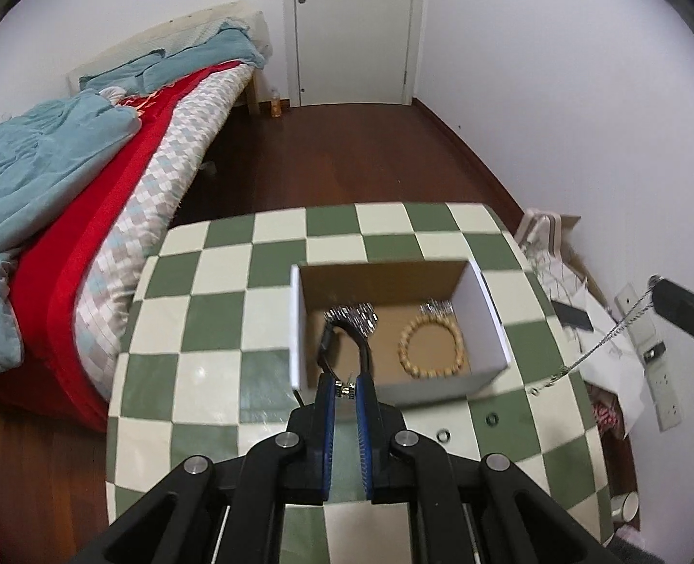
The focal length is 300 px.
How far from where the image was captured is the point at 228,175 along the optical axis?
1301mm

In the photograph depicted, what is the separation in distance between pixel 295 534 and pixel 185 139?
84.2cm

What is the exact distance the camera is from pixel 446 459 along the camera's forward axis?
6.0 centimetres

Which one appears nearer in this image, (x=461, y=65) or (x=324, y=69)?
(x=461, y=65)

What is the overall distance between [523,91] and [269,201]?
3.820 ft

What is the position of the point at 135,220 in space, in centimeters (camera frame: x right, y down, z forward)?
(-37.2, -11.7, 42.0)

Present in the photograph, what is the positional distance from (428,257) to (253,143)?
152.9cm

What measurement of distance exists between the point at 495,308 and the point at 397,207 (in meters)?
0.21

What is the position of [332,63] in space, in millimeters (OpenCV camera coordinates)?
(-99, -1552, 1684)

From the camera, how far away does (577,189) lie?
735mm

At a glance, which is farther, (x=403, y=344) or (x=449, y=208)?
(x=449, y=208)

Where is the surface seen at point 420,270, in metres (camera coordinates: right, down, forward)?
(0.073, -0.012, 0.290)

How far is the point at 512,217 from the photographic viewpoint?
3.749 ft

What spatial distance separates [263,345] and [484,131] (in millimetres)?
1462

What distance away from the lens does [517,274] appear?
36.7 cm

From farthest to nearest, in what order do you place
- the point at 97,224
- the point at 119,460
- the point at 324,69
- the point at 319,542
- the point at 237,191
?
the point at 324,69
the point at 237,191
the point at 97,224
the point at 119,460
the point at 319,542

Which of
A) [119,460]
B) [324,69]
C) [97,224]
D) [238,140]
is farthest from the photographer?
[324,69]

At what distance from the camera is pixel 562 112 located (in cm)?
69.8

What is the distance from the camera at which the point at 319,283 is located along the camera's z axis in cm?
29.0

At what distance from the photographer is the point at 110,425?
0.22 m

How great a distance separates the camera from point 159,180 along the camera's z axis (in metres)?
0.50

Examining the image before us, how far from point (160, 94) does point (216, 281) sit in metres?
1.29
